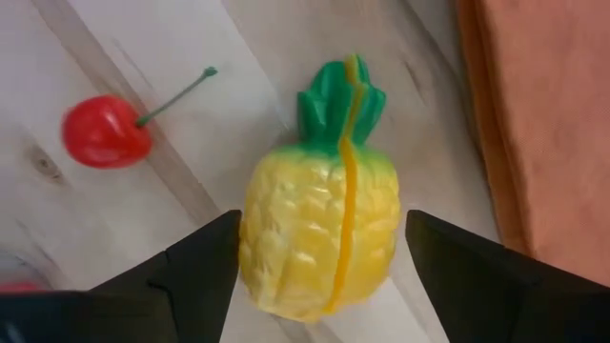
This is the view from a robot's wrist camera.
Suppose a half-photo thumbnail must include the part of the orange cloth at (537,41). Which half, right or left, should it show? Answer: right
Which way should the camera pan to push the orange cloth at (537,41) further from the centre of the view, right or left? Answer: left
